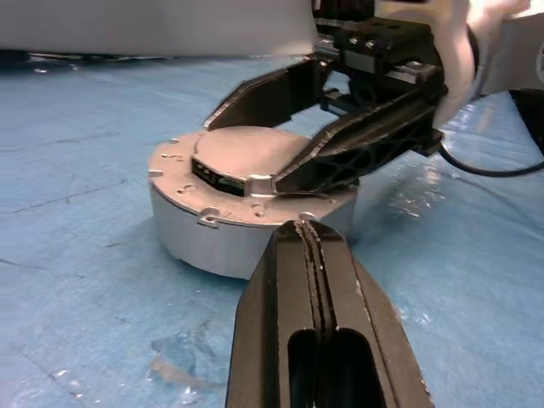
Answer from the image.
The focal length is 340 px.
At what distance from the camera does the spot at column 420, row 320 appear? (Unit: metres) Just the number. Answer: 0.131
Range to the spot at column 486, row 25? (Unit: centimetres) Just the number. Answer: 16.7
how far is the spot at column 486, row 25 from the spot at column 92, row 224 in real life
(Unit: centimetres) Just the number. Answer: 22.2
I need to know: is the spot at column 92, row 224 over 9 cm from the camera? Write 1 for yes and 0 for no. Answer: 1
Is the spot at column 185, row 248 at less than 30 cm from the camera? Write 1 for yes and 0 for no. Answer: 1
